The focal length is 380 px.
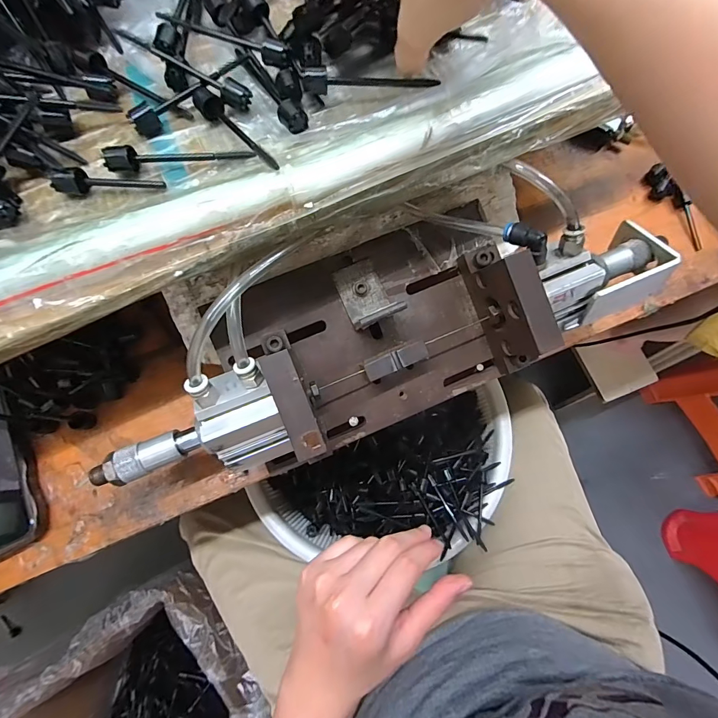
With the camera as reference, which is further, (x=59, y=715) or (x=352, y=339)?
(x=59, y=715)

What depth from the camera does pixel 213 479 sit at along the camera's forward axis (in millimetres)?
326

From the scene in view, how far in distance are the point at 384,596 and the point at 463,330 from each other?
20.6 centimetres

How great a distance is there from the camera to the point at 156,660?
72.7 centimetres

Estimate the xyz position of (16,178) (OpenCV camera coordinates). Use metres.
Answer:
(-0.213, -0.112, 0.238)

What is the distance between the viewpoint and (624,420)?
43.14 inches

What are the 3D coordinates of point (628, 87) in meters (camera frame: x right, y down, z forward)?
(0.116, -0.117, 0.165)

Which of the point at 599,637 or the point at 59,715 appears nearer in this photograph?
the point at 599,637

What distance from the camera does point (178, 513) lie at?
318mm

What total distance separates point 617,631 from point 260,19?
23.59 inches

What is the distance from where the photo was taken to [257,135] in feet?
0.792

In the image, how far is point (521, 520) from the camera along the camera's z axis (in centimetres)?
46.0

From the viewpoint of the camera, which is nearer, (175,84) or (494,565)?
(175,84)

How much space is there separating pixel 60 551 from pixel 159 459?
141mm

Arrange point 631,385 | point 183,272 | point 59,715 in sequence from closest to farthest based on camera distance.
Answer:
1. point 183,272
2. point 59,715
3. point 631,385

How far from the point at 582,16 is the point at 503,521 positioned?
0.462 m

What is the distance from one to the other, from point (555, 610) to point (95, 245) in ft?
1.677

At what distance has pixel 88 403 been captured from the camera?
333mm

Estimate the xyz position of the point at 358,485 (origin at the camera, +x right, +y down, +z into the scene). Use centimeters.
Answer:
(-0.1, 16.0, 48.4)

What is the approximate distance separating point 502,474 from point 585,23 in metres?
0.449

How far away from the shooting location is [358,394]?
12.40 inches

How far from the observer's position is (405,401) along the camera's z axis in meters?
0.320

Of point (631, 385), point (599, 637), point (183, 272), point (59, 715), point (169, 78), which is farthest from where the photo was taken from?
point (631, 385)
